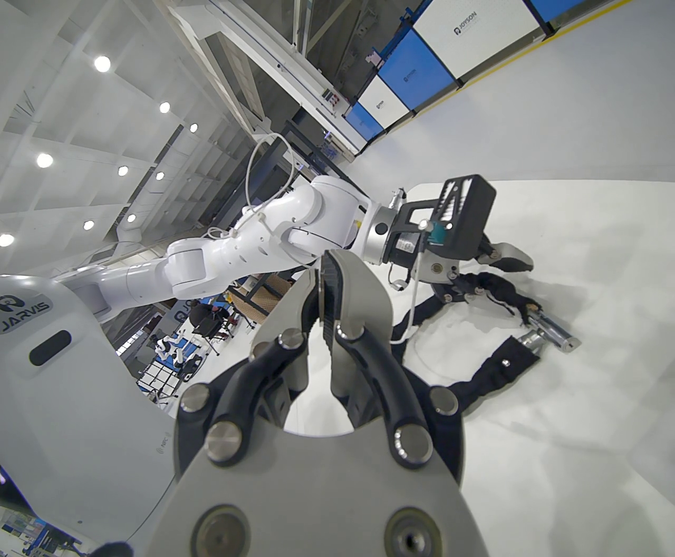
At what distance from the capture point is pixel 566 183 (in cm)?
34.3

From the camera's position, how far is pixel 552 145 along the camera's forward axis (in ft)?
4.607

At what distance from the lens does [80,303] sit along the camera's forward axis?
0.414 meters

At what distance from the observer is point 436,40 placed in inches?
126.75

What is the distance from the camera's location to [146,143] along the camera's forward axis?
4820mm

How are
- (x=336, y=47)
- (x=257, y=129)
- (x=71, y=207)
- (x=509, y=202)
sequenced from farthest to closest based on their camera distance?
(x=257, y=129) > (x=336, y=47) > (x=71, y=207) > (x=509, y=202)

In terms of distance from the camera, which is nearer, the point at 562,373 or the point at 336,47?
the point at 562,373

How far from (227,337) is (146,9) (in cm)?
532.7

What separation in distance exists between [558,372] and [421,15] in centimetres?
461.5

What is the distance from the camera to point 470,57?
10.200 ft

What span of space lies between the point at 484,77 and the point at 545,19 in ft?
2.967

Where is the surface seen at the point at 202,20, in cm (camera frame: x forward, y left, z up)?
(355.3, 187.0, 378.5)

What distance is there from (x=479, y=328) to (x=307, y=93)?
5654mm

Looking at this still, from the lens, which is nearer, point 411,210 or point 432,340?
point 411,210

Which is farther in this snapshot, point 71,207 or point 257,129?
point 257,129

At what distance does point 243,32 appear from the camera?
3.917 meters

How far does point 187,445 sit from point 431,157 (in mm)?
3345

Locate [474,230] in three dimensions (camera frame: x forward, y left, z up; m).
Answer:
(0.199, -0.120, 0.031)

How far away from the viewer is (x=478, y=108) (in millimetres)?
2625

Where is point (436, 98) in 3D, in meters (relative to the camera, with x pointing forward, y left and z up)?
(4.052, -1.853, 2.851)

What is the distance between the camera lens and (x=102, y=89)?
332.7 centimetres

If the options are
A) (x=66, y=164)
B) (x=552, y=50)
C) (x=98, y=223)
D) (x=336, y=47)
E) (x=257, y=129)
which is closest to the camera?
(x=552, y=50)

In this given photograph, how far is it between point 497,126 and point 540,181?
7.631ft
